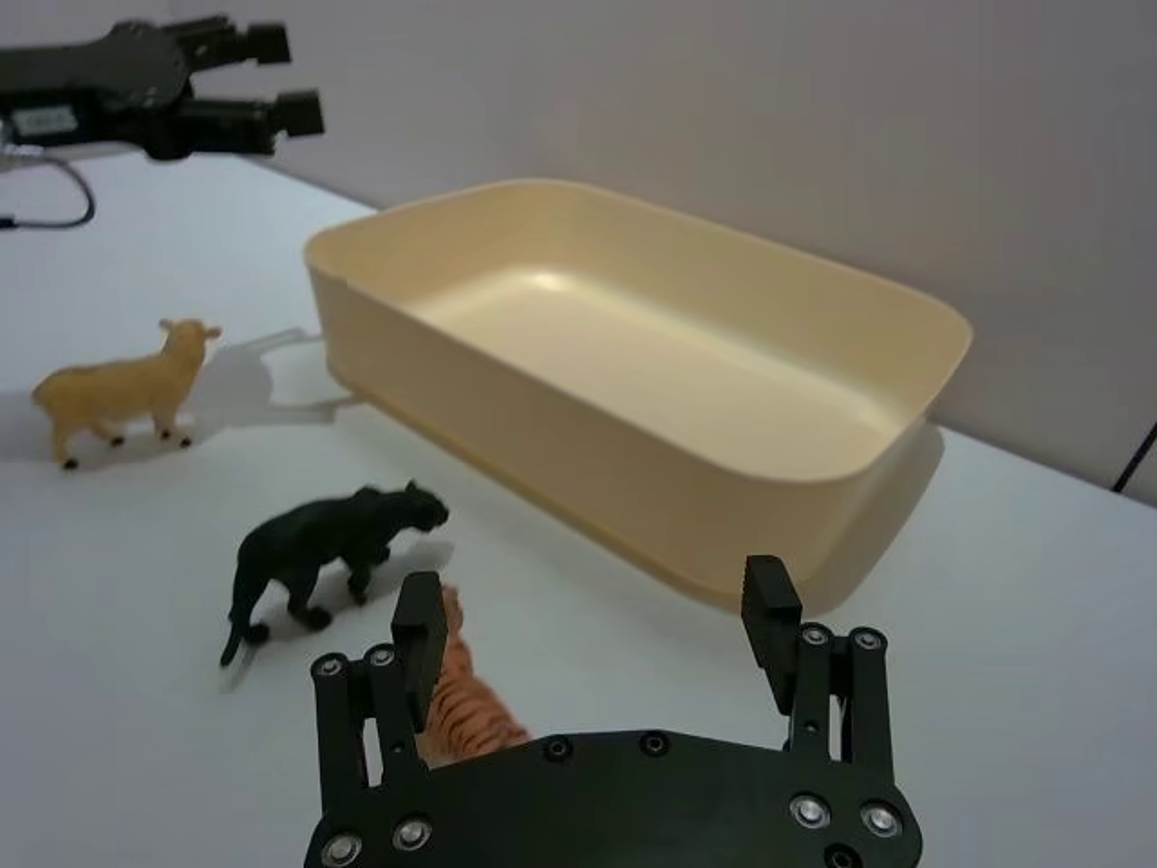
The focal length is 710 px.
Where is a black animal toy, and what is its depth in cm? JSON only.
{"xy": [351, 528], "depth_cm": 29.0}
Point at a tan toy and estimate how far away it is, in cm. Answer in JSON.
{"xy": [98, 398], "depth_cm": 34.8}
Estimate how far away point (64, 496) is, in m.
0.351
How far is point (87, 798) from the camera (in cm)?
23.6
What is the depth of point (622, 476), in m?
0.318
